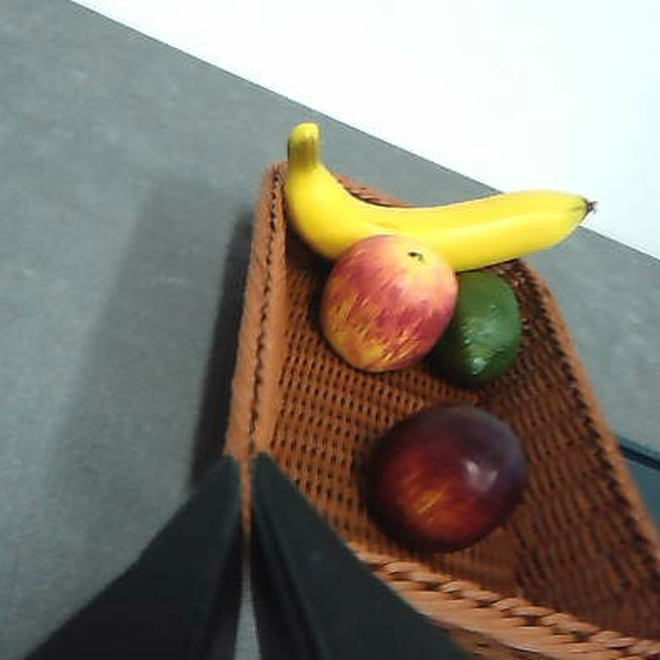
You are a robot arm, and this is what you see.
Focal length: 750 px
**Which way is the plum from the gripper, left or right?**
Right.

**What's the left-right, up-down, front-back correction to get the jaws on the brown wicker basket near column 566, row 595? [centimetres]**
Right 13.8 centimeters, then down 16.8 centimeters, then forward 15.9 centimeters.

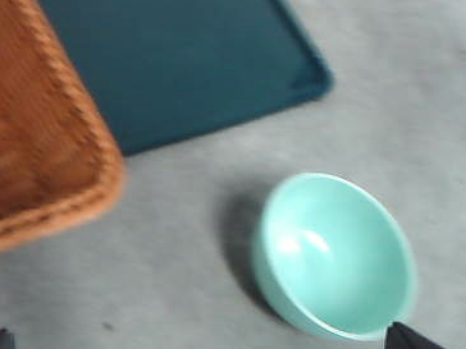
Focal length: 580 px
**Which way is the wicker basket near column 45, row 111 from the gripper, left or right?**
Left.

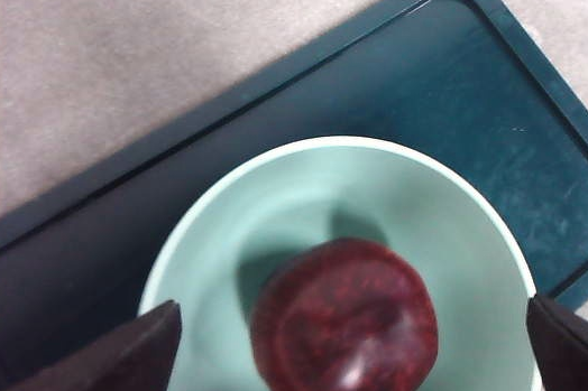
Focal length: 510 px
**Which way is the pale green bowl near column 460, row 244 from the gripper, left or right?**
Right.

